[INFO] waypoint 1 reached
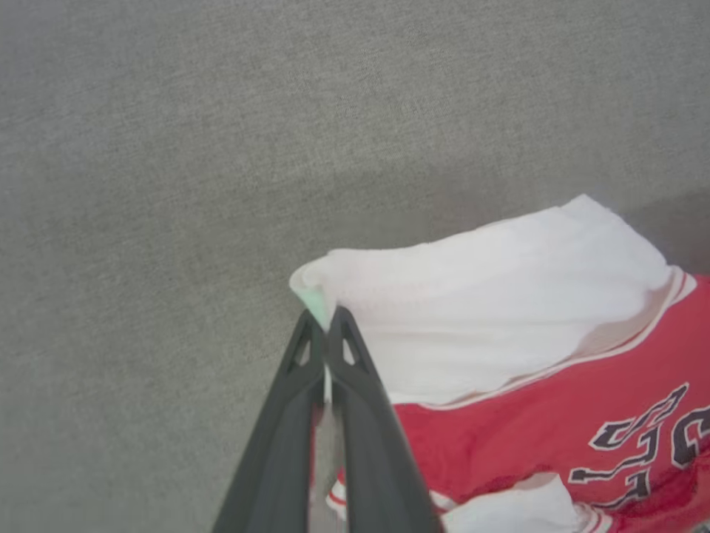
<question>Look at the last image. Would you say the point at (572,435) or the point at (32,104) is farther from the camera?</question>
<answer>The point at (572,435) is deeper.</answer>
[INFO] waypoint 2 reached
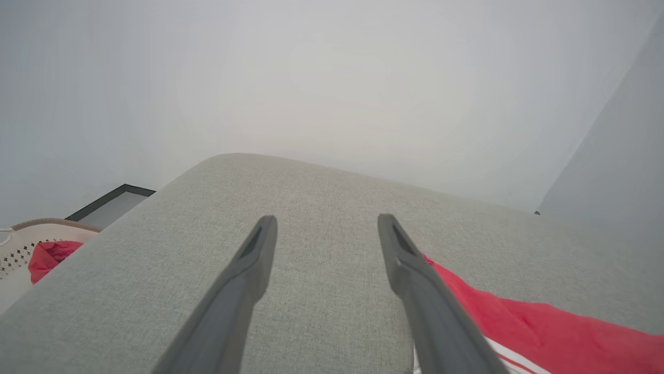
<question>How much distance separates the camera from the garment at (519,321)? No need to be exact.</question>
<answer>Close to 0.24 m.</answer>
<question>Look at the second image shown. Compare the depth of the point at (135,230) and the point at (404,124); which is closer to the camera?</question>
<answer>The point at (135,230) is nearer.</answer>
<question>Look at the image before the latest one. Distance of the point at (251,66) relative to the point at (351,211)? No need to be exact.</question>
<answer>0.10 m or so.</answer>
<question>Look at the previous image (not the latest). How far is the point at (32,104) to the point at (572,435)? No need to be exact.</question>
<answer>About 0.37 m, straight-line.</answer>
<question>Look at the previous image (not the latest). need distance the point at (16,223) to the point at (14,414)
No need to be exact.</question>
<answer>I get 0.10 m.</answer>
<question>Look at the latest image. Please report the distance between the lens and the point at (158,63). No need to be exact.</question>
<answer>Maybe 0.69 m.</answer>
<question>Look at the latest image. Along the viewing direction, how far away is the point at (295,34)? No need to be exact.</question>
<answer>Roughly 0.61 m from the viewpoint.</answer>
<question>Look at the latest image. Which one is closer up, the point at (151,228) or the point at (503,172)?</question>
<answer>It's the point at (151,228).</answer>
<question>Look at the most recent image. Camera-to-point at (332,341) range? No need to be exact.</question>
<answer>Its depth is about 0.23 m.</answer>
